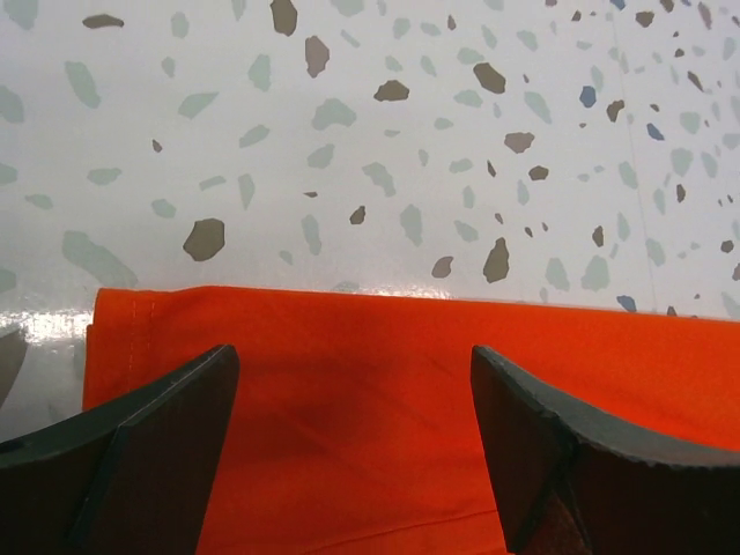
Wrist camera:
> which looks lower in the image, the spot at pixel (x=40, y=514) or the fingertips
The spot at pixel (x=40, y=514).
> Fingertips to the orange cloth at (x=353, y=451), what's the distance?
6.3 centimetres.
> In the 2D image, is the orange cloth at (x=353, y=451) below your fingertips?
Yes.
